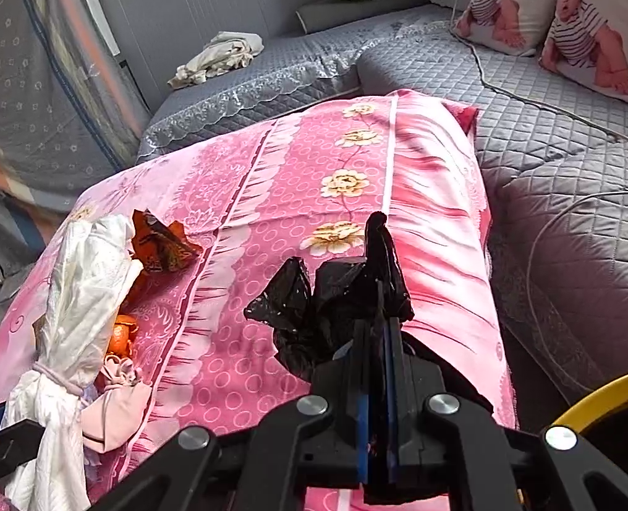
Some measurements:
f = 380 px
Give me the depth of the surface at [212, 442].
Approx. 7.2 centimeters
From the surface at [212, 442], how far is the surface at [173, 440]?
Approx. 0.9 centimeters
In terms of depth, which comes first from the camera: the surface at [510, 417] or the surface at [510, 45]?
The surface at [510, 417]
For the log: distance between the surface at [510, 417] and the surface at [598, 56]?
Approx. 82.8 centimeters
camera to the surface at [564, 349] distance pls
Approx. 44.0 centimeters
